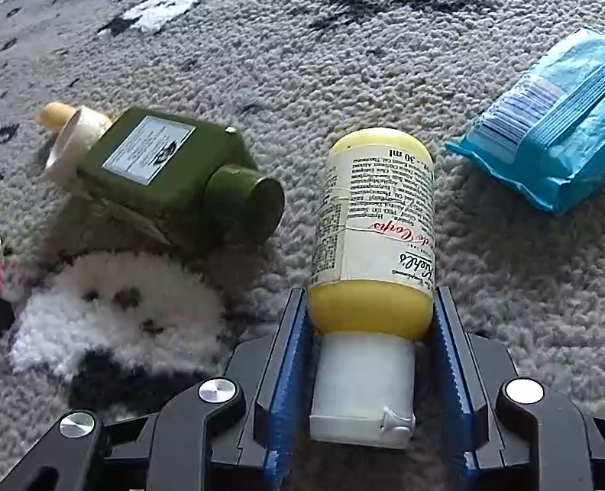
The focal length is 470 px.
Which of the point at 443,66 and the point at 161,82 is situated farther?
the point at 161,82

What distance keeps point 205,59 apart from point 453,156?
0.145 metres

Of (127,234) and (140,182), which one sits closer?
(140,182)

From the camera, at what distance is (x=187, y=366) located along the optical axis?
132 mm

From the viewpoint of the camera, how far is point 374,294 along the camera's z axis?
0.101 metres

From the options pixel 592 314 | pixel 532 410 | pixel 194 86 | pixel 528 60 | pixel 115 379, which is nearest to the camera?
pixel 532 410

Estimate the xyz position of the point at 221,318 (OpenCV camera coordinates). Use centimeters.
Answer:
(-2.4, 2.2, 13.8)

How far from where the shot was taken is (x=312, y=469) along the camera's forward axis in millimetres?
107

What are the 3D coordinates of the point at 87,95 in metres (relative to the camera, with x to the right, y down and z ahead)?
(-0.130, -0.084, 0.249)

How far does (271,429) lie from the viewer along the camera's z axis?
3.03 inches

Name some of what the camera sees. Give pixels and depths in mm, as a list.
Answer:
- green bottle (183, 169): 142 mm
- white cap (363, 389): 96 mm
- blue packet (565, 119): 125 mm

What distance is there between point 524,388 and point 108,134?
0.163 meters

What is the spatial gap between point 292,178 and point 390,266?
6.8cm

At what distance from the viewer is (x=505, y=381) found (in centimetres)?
7.9

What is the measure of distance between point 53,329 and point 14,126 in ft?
0.598

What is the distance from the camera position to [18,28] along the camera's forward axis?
405mm

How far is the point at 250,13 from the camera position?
0.245 metres

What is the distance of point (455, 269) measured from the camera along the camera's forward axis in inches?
4.94
